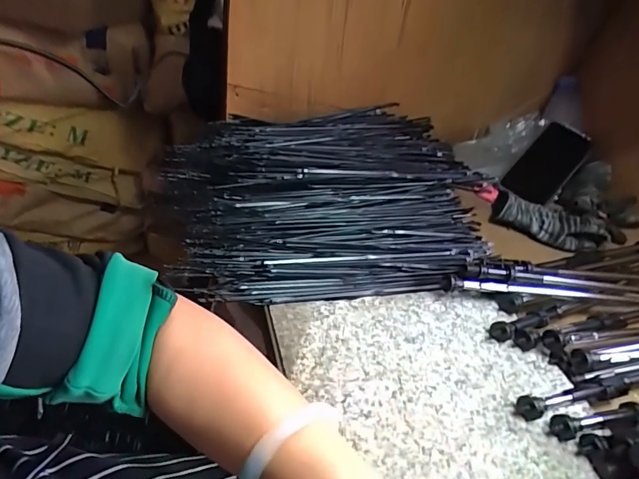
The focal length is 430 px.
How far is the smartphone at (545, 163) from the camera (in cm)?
66.1
